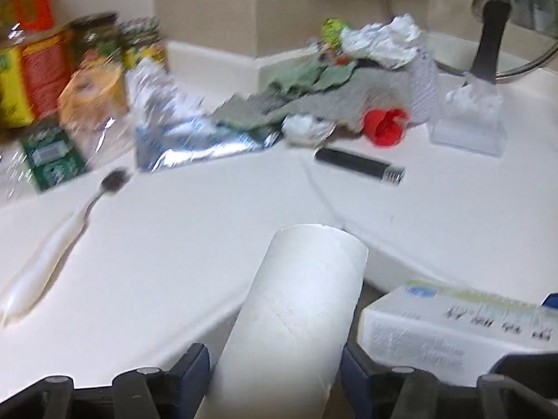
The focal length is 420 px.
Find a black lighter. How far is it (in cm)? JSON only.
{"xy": [359, 164], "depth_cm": 36.6}
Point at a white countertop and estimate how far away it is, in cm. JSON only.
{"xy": [482, 227], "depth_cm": 30.9}
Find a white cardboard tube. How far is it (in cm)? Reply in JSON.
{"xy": [292, 339], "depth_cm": 14.3}
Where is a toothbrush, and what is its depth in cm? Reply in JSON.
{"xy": [57, 249], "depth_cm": 27.8}
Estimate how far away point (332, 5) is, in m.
0.497
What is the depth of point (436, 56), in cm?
69.5
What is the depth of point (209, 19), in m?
0.473
